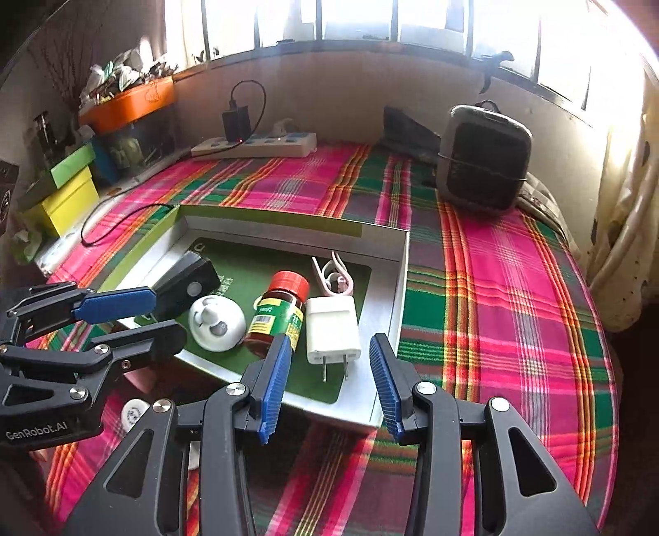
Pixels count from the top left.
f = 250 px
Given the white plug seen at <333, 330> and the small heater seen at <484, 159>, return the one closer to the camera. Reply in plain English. The white plug sits closer.
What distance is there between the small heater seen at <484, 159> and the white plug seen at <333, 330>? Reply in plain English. They're about 0.261 metres apart.
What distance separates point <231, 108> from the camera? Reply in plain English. I'd say 0.385 metres.
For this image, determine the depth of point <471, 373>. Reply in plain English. Maybe 0.147 metres.
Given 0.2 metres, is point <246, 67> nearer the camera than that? nope
